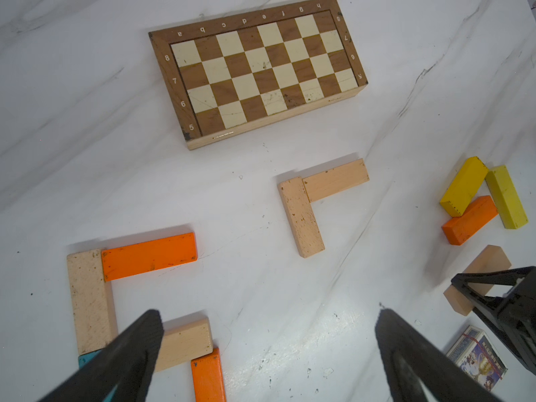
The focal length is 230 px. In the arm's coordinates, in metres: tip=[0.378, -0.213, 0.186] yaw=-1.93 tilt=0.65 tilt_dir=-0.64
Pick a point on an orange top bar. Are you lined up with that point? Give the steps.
Orange top bar: at (205, 366)
Going straight down, the gripper lands at: (240, 265)
Gap right in the picture ≈ -0.036 m
Gap up in the picture ≈ -0.092 m
Picture right, in the arm's axes = (cos(yaw), sin(yaw)) = (cos(-1.93), sin(-1.93)) = (-0.352, -0.936)
Picture up, in the arm's axes = (-sin(yaw), cos(yaw)) = (0.936, -0.352)
Move = gap right × picture right + gap up × picture up = -0.036 × (-0.352, -0.936) + (-0.092) × (0.936, -0.352) = (-0.073, 0.066) m
New position = tip + move = (0.378, -0.213) + (-0.073, 0.066) = (0.305, -0.147) m
Length of the move = √((-0.073)² + 0.066²) = 0.098 m
Lined up (within 0.02 m)? 0.098 ≥ 0.02, so no
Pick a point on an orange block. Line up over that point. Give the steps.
Orange block: at (138, 258)
Going straight down, the gripper lands at: (240, 265)
Gap right in the picture ≈ -0.107 m
Gap up in the picture ≈ 0.011 m
Picture right, in the arm's axes = (cos(yaw), sin(yaw)) = (cos(-1.93), sin(-1.93)) = (-0.352, -0.936)
Picture up, in the arm's axes = (-sin(yaw), cos(yaw)) = (0.936, -0.352)
Move = gap right × picture right + gap up × picture up = -0.107 × (-0.352, -0.936) + 0.011 × (0.936, -0.352) = (0.048, 0.096) m
New position = tip + move = (0.378, -0.213) + (0.048, 0.096) = (0.426, -0.117) m
Length of the move = √(0.048² + 0.096²) = 0.107 m
Lined up before the move (within 0.02 m)? 0.107 ≥ 0.02, so no
